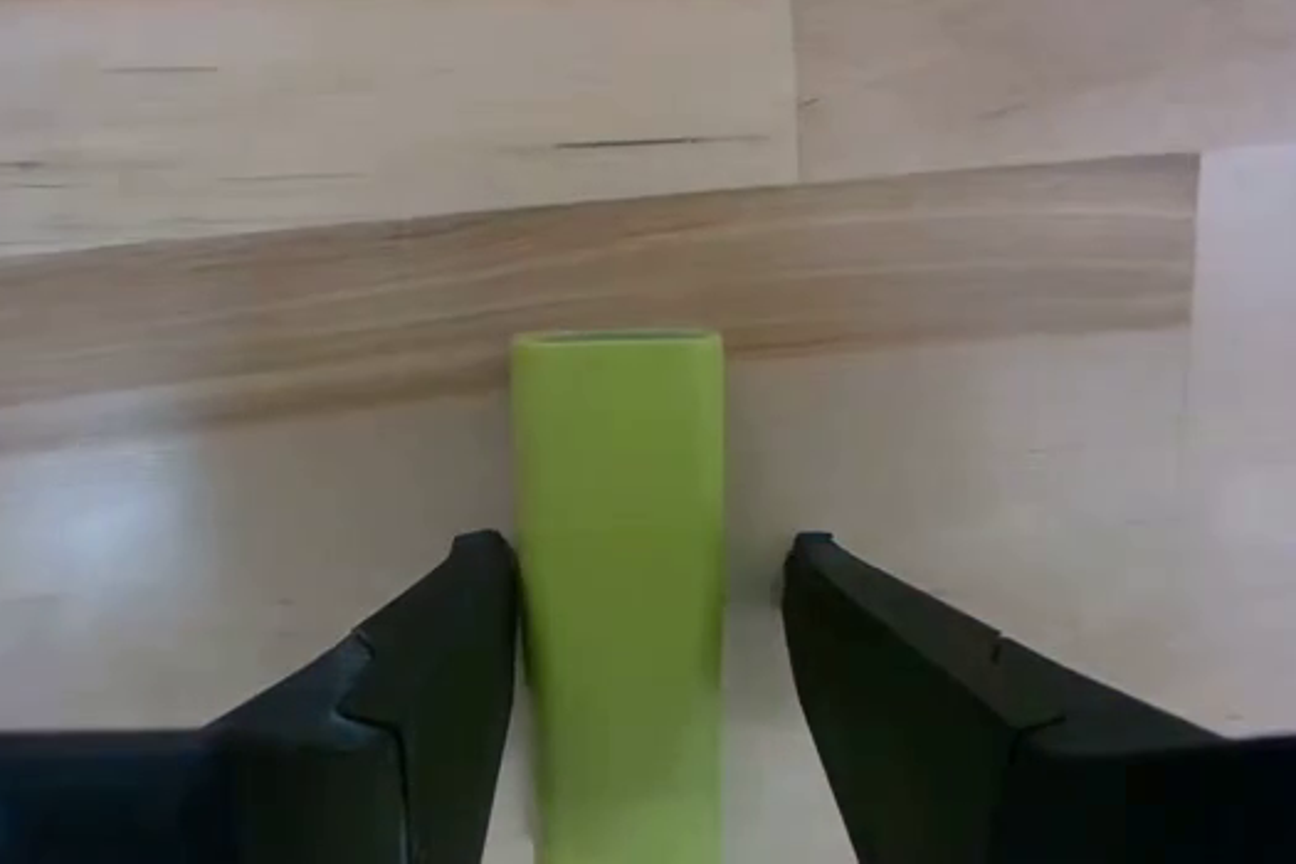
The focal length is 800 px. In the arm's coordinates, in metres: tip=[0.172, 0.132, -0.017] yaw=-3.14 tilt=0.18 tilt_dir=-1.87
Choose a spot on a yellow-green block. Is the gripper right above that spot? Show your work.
Yellow-green block: pixel (620, 596)
Where the gripper would land: (653, 566)
Offset right in the picture ≈ -0.006 m
Offset up in the picture ≈ 0.003 m
Picture right, in the arm's axes = (cos(yaw), sin(yaw)) = (cos(-3.14), sin(-3.14)) = (-1.000, -0.002)
Picture up, in the arm's axes = (-sin(yaw), cos(yaw)) = (0.002, -1.000)
Move = offset right × picture right + offset up × picture up = -0.006 × (-1.000, -0.002) + 0.003 × (0.002, -1.000) = (0.006, -0.003) m
Goal = tip + move = (0.172, 0.132) + (0.006, -0.003) = (0.178, 0.129) m
Distance to move = √(0.006² + (-0.003)²) = 0.007 m
Lined up (within 0.02 m)? 0.007 < 0.02, so yes
